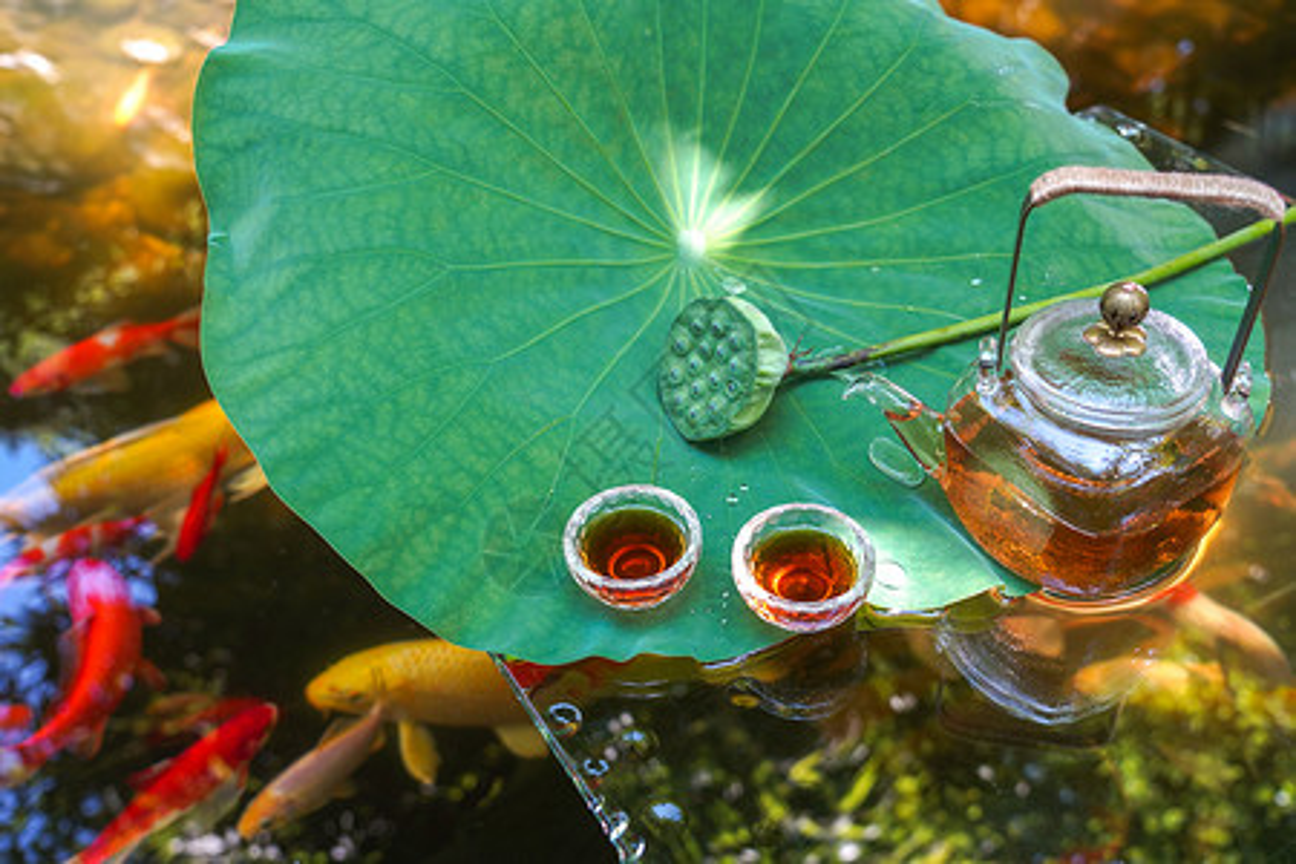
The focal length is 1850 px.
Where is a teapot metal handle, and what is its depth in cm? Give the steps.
Location: (1162, 191)
Edge pixels: (1023, 205), (1283, 237)
Size in the image = sqrt((1283 - 1023)^2 + (237 - 205)^2) = 262 px
Actual size: about 10.1 cm
Depth = focal length * actual size / size in the image = 1850 * 10.1 / 262 = 71.3 cm
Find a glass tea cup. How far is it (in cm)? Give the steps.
Location: (632, 545)
Edge pixels: (563, 554), (701, 534)
Size in the image = sqrt((701 - 563)^2 + (554 - 534)^2) = 139 px
Actual size: about 6.2 cm
Depth = focal length * actual size / size in the image = 1850 * 6.2 / 139 = 82.5 cm
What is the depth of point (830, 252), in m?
0.919
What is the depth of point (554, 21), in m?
0.905
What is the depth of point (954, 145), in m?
0.931
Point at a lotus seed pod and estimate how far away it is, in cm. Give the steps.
Location: (721, 367)
Edge pixels: (692, 439), (744, 300)
Size in the image = sqrt((744 - 692)^2 + (439 - 300)^2) = 148 px
Actual size: about 6.7 cm
Depth = focal length * actual size / size in the image = 1850 * 6.7 / 148 = 83.8 cm
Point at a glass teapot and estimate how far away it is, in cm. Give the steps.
Location: (1092, 416)
Edge pixels: (1018, 571), (1213, 180)
Size in the image = sqrt((1213 - 1018)^2 + (571 - 180)^2) = 437 px
Actual size: about 18.6 cm
Depth = focal length * actual size / size in the image = 1850 * 18.6 / 437 = 78.7 cm
